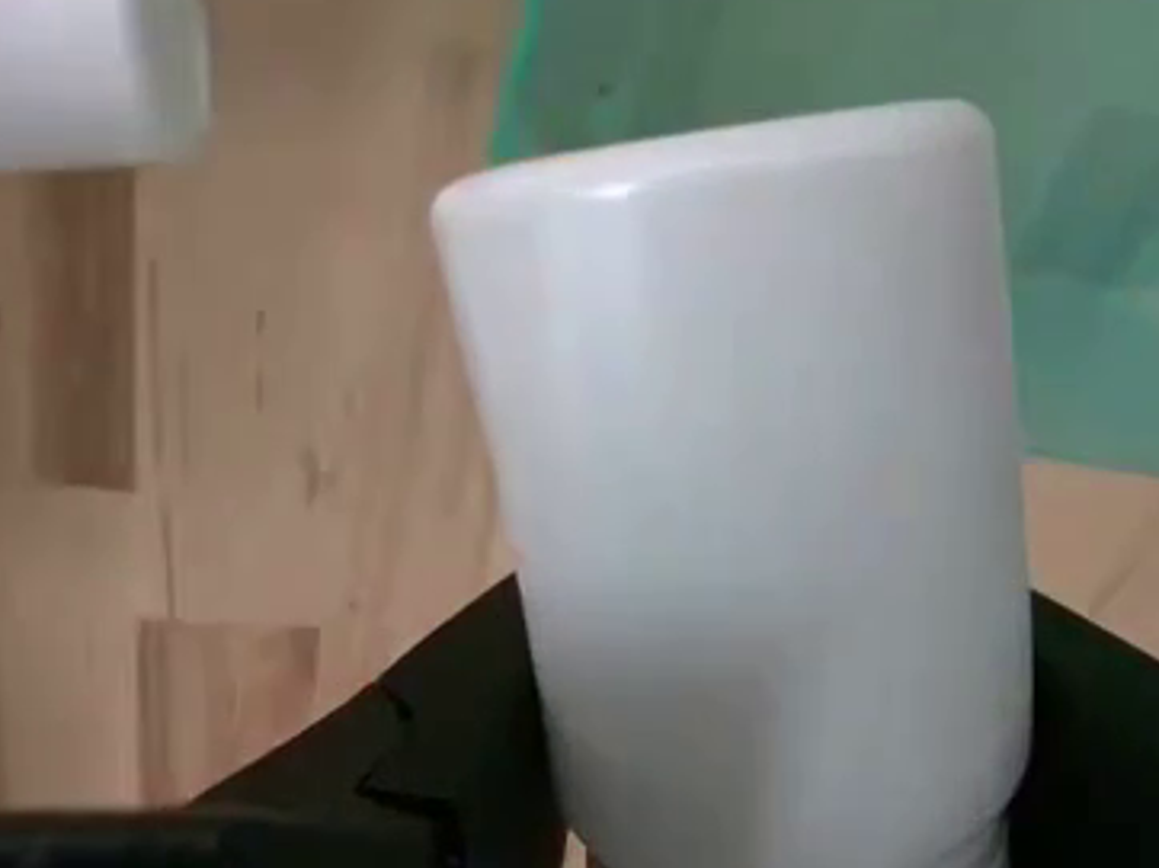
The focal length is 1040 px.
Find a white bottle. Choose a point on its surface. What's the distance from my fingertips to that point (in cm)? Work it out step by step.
Where the fingertips would meet: at (782, 616), depth ~ 11.0 cm
White bottle: at (731, 283), depth ~ 6.4 cm
Forward = object depth - fingertip depth = 6.4 - 11.0 = -4.6 cm
Right of the fingertips ~ -0.7 cm
Down from the fingertips ~ -2.8 cm
Distance = sqrt(forward**2 + right**2 + down**2) = sqrt((-4.6)**2 + (-0.7)**2 + (-2.8)**2) = 5.4 cm
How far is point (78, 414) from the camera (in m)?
0.217
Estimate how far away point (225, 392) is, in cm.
22.1
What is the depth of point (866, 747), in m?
0.073
